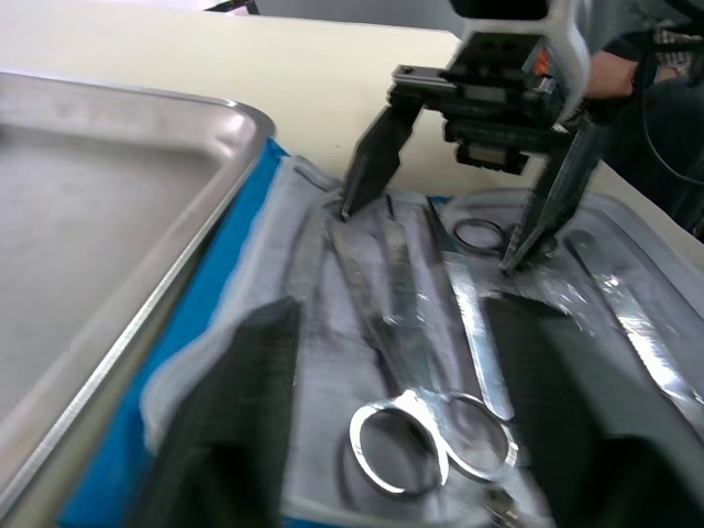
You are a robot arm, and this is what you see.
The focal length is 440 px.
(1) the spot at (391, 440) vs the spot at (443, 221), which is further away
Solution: spot at (443, 221)
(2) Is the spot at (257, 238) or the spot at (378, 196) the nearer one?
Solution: spot at (257, 238)
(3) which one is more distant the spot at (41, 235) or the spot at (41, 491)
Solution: spot at (41, 235)
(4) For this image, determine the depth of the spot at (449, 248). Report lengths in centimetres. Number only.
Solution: 18.3
